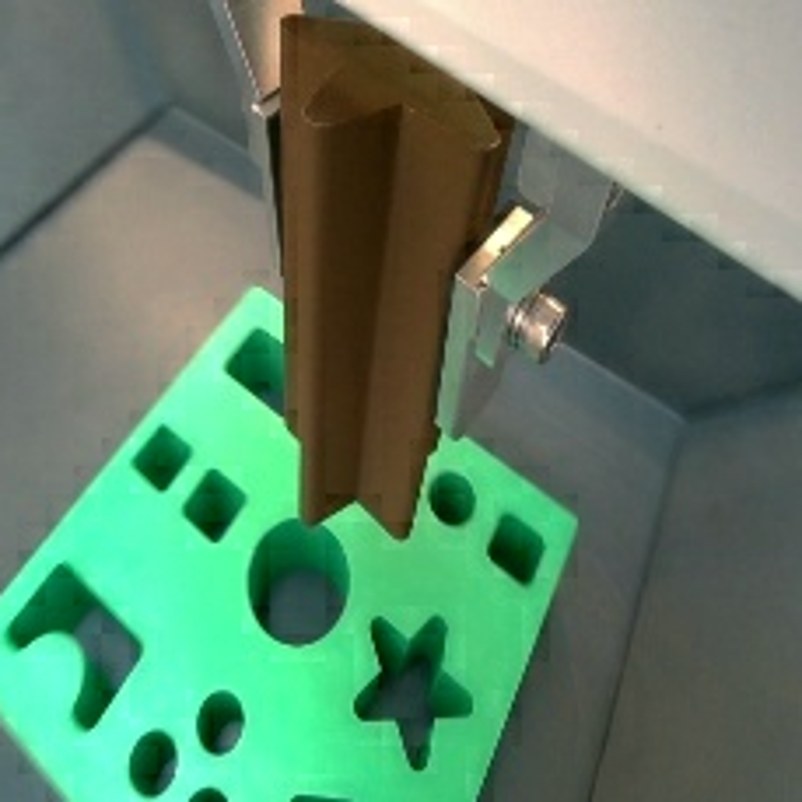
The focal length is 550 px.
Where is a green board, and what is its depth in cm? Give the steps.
Pixel: (148, 656)
Edges: (88, 487), (473, 795)
Span in the image = sqrt((473 - 88)^2 + (795 - 487)^2) = 493 px
True span ≈ 22.7 cm
Depth = focal length * true span / span in the image = 550 * 22.7 / 493 = 25.3 cm
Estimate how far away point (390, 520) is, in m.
0.165
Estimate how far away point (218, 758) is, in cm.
24.3
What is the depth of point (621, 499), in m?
0.363
